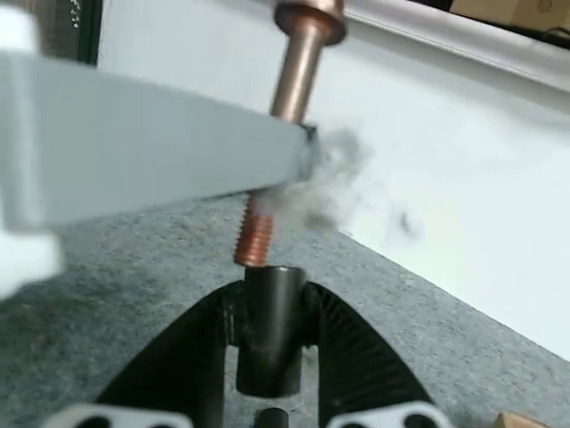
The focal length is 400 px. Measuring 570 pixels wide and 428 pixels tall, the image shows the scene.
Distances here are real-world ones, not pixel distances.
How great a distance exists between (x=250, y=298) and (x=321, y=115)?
1.323 ft

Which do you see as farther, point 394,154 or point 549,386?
point 394,154

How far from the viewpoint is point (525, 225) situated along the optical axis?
0.409 metres

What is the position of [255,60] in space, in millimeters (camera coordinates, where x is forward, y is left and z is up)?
(512, 51, 196)

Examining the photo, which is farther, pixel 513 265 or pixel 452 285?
pixel 452 285

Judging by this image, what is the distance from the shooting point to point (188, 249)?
37.5cm

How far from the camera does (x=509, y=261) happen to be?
42.4 centimetres

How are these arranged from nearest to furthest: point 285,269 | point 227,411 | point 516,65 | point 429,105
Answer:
point 285,269 < point 227,411 < point 516,65 < point 429,105

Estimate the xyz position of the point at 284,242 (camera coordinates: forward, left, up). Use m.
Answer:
(0.442, 0.012, -0.031)

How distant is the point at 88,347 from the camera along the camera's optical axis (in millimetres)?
250

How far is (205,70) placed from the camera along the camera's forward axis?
0.556m

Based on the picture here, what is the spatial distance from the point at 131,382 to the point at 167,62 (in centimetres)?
58.5

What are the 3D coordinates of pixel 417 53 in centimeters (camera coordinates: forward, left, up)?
(41.5, -12.5, 16.5)

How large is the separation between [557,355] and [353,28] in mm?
411

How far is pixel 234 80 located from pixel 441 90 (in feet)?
0.872

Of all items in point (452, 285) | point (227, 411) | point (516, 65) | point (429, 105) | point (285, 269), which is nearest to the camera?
point (285, 269)

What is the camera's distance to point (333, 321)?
0.106 meters

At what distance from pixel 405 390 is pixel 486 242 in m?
0.393

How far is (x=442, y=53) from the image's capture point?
0.403 m

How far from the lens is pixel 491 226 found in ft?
1.395

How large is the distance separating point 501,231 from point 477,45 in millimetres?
187

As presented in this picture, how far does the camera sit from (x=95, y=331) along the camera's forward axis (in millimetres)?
261

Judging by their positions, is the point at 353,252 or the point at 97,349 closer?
the point at 97,349
